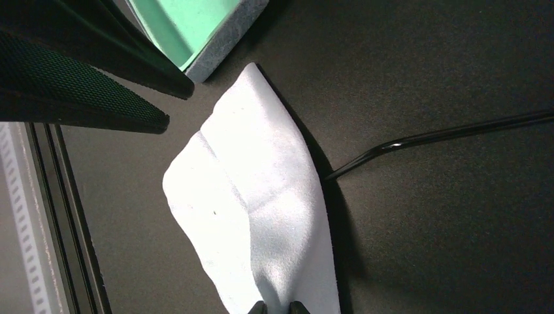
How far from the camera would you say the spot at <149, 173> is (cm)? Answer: 19.1 cm
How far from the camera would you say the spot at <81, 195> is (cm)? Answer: 23.7 cm
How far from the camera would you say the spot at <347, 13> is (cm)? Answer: 12.0 cm
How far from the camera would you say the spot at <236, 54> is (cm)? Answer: 15.1 cm
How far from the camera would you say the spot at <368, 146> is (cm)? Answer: 11.8 cm
